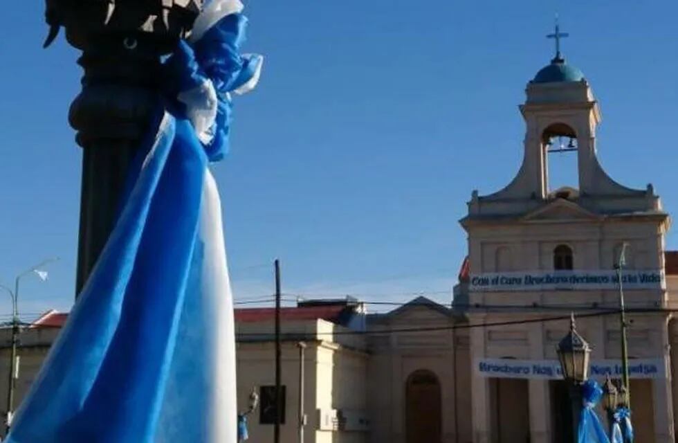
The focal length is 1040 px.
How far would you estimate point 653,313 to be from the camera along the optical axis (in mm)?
41281

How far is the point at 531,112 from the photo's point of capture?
43812mm

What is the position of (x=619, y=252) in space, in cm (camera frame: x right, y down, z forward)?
(1140, 128, 4219)

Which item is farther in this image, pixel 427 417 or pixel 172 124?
pixel 427 417

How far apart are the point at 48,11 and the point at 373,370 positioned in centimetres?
4255

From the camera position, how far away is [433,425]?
47.6 meters

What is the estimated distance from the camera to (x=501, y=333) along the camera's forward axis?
43125mm

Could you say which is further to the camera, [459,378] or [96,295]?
[459,378]

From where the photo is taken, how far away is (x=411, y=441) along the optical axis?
47062 millimetres

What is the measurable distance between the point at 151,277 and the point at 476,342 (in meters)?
39.9

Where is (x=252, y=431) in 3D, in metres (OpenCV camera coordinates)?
(-3.40, 8.21, 40.59)

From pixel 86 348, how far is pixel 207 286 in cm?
66

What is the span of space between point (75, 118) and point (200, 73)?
57 centimetres

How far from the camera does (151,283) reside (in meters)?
4.16

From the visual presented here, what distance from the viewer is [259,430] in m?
40.7

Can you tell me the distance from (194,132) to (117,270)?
0.82m

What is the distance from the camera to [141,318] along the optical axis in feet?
13.3

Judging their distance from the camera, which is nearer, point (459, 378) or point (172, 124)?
point (172, 124)

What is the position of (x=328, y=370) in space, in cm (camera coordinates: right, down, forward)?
(-41, 605, 4212)

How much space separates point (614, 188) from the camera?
1716 inches

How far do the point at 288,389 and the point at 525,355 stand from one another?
9.87m
